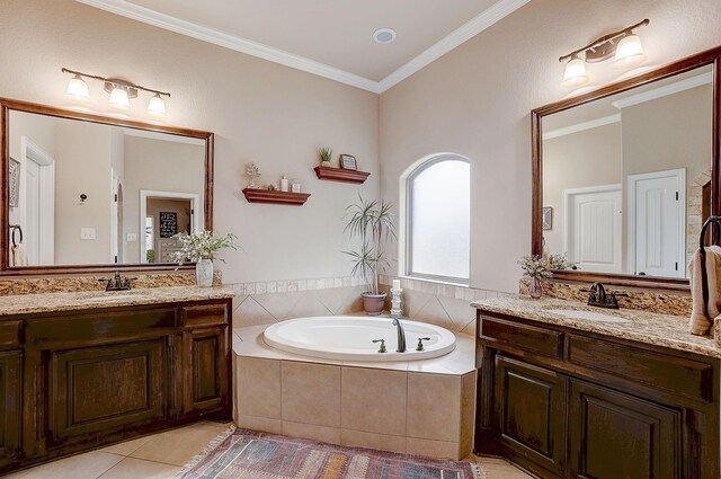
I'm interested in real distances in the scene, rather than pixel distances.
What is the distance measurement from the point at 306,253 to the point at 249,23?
2.00 metres

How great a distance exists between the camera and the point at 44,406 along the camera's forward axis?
203cm

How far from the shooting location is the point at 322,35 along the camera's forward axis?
119 inches

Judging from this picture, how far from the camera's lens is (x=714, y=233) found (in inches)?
66.4

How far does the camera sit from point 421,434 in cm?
215

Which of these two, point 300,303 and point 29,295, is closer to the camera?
point 29,295

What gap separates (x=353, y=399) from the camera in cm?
225

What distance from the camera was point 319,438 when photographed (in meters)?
2.30

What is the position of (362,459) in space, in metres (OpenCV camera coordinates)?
(0.01, 1.29, 2.11)

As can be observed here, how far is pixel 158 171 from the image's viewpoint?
286cm

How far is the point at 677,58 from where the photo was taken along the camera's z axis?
6.06ft

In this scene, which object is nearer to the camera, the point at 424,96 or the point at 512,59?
the point at 512,59

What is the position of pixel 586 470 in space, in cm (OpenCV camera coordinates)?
(106, 109, 169)

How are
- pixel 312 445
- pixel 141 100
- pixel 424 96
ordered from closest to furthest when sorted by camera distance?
1. pixel 312 445
2. pixel 141 100
3. pixel 424 96

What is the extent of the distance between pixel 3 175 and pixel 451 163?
10.9 feet

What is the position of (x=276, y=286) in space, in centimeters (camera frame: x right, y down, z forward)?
(-78, 44, 333)

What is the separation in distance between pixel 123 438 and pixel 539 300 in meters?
2.78

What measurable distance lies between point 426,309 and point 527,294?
1.05 metres

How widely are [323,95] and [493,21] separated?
165cm

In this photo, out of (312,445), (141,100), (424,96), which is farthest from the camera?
(424,96)

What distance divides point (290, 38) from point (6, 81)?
1.99 meters

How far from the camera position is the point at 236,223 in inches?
124
